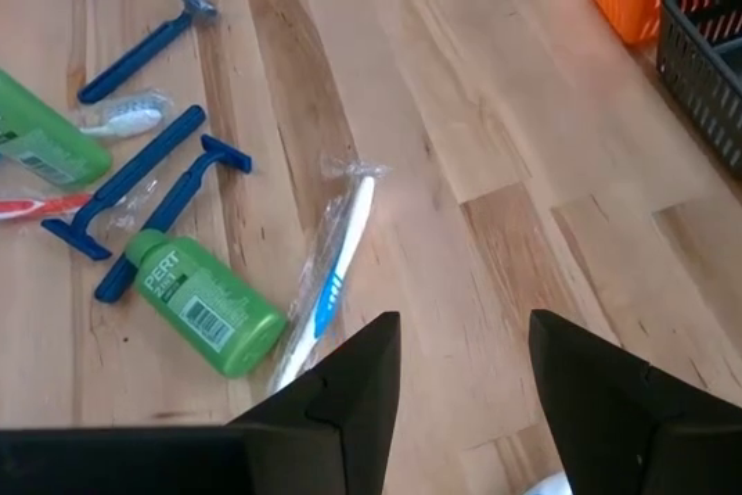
I need to center on the wrapped toothbrush at <330, 278>. Shift left or right?
left
Does the TCP fall short of the green bottle at <200, 301> after 4.3 cm along its heading? (Y/N)
Y
Estimate how far from the lens the wrapped toothbrush at <330, 278> is.
23.0 cm
Where does the green bottle at <200, 301> sit laterally compared with the fingertips?
12.3 cm to the left
